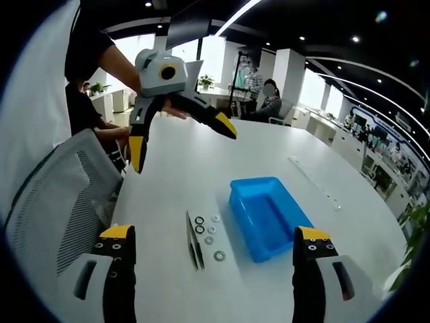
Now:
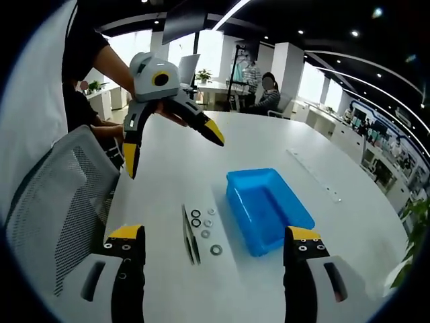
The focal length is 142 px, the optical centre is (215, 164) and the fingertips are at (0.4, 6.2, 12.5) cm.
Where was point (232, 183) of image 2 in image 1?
[235, 191]
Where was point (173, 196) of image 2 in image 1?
[175, 203]
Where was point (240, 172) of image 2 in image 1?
[243, 180]
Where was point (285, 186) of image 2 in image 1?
[287, 194]
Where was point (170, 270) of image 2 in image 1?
[174, 275]
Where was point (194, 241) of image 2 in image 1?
[198, 247]
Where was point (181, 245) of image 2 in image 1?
[185, 250]
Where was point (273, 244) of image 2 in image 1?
[276, 250]
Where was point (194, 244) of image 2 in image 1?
[198, 250]
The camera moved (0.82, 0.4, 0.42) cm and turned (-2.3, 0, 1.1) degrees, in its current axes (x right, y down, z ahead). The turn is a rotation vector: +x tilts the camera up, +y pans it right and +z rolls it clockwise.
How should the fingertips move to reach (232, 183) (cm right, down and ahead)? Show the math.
Match in image 1: (235, 191)
Lens distortion: small
With the camera's turn undone = (235, 191) rotated by (2.3, 0, -1.1) degrees = (235, 185)
Disparity in x = 235 − 232 = 3 px, too small to triangulate
Estimated depth ≈ 26.1 cm
Right of the camera = (x − centre x) × depth / focal length = (232 − 215) × 26.1 / 142 = 3.1 cm
Down from the camera = (y − centre y) × depth / focal length = (183 − 164) × 26.1 / 142 = 3.5 cm
From the fingertips = (right, down, depth) − fingertips = (3.1, 3.5, 26.1) − (0.4, 6.2, 12.5) = (2.7, -2.7, 13.6) cm
Between the fingers? no
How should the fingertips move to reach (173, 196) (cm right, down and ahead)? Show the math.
Match in image 1: (175, 203)
Lens distortion: small
With the camera's turn undone = (175, 203) rotated by (2.3, 0, -1.1) degrees = (176, 198)
Disparity in x = 176 − 173 = 3 px, too small to triangulate
Estimated depth ≈ 27.7 cm
Right of the camera ≈ -8.7 cm
Down from the camera ≈ 6.7 cm
From the fingertips = (right, down, depth) − fingertips = (-8.7, 6.7, 27.7) − (0.4, 6.2, 12.5) = (-9.1, 0.5, 15.2) cm
Between the fingers? no
